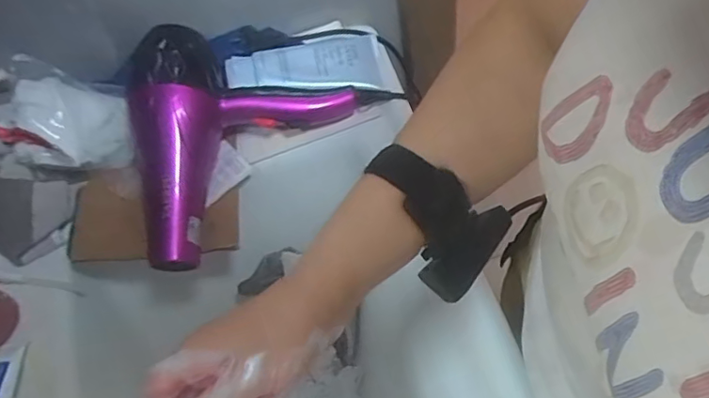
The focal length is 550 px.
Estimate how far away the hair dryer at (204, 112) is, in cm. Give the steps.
Endpoints: (126, 95), (404, 95)
Actual size ≈ 27.1 cm
Size in pixels = 404 - 126 = 278 px
Depth = focal length × actual size / size in pixels = 550 × 27.1 / 278 = 53.6 cm
